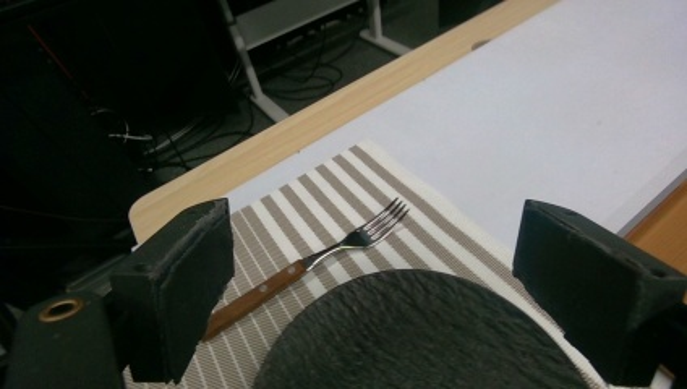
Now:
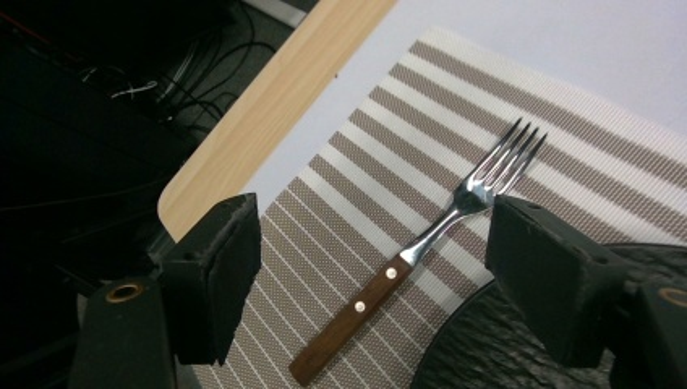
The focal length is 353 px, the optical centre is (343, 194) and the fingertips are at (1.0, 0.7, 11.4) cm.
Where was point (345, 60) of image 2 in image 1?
[308, 145]
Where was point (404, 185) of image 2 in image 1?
[318, 224]
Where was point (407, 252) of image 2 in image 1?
[305, 261]
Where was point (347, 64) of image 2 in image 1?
[308, 146]
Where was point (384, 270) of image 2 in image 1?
[287, 268]
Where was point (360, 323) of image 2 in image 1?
[259, 304]
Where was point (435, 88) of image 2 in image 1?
[357, 173]
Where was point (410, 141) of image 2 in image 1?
[332, 200]
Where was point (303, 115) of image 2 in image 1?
[268, 170]
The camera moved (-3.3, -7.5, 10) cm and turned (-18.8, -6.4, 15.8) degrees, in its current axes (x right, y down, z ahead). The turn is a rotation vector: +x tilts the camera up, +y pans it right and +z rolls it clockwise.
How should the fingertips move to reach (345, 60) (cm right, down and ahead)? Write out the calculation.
In image 1: (308, 145)
Lens distortion: small
With the camera's turn undone = (308, 145) rotated by (18.8, 6.4, -15.8) degrees = (316, 26)
Shift in y = 26 − 60 = -34 px
Pixels from centre = 26 − 194 = -168 px
Depth = (focal length × move down − pixels from centre × move ahead) ÷ shift = (353 × (-7.5) − (-168) × 10) ÷ (-34) = (-2647.5 − (-1680)) ÷ (-34) = -967.5 ÷ (-34) = 28.5 cm
Right of the camera = (x − centre x) × depth ÷ focal length = (345 − 343) × 28.5 ÷ 353 = 0.2 cm
Down from the camera = (y − centre y) × depth ÷ focal length = (60 − 194) × 28.5 ÷ 353 = -10.8 cm
Offset = (right, down, depth) − fingertips = (0.2, -10.8, 28.5) − (1.0, 0.7, 11.4) = (-0.8, -11.5, 17.1) cm
Between the fingers? no
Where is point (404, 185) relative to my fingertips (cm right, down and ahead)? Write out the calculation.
In image 1: (318, 224)
Lens distortion: small
With the camera's turn undone = (318, 224) rotated by (18.8, 6.4, -15.8) degrees = (350, 108)
Shift in y = 108 − 185 = -77 px
Pixels from centre = 108 − 194 = -86 px
Depth = (focal length × move down − pixels from centre × move ahead) ÷ shift = (353 × (-7.5) − (-86) × 10) ÷ (-77) = (-2647.5 − (-860)) ÷ (-77) = -1787.5 ÷ (-77) = 23.2 cm
Right of the camera = (x − centre x) × depth ÷ focal length = (404 − 343) × 23.2 ÷ 353 = 4.0 cm
Down from the camera = (y − centre y) × depth ÷ focal length = (185 − 194) × 23.2 ÷ 353 = -0.6 cm
Offset = (right, down, depth) − fingertips = (4.0, -0.6, 23.2) − (1.0, 0.7, 11.4) = (3.0, -1.3, 11.8) cm
Between the fingers? no
